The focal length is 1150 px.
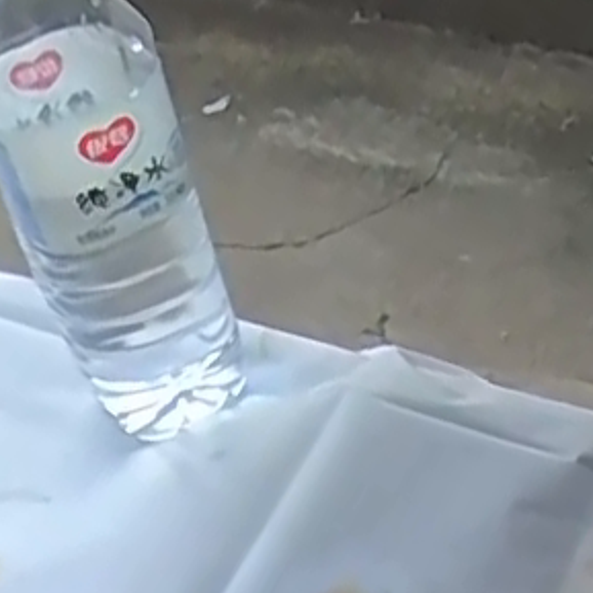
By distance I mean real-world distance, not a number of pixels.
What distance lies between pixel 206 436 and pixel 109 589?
80 mm

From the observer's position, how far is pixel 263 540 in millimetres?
402

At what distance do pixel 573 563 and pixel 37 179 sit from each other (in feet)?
0.724

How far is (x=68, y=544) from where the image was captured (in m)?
0.430

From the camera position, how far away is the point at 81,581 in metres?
0.414

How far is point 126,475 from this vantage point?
456 mm

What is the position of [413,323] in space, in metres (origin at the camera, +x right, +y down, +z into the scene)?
(0.135, 0.031, 1.319)

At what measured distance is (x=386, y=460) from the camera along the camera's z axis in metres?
0.417

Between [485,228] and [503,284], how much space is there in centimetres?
10.8

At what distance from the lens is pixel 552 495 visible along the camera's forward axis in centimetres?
39.8

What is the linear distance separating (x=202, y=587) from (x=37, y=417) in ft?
0.436

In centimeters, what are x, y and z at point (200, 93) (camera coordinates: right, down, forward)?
(-14.8, -31.8, 184.9)

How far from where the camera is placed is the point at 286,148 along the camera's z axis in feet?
5.558

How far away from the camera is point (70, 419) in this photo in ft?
1.597

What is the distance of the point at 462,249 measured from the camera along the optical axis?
55.60 inches

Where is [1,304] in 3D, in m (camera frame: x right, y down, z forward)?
(-0.134, 0.004, 0.549)
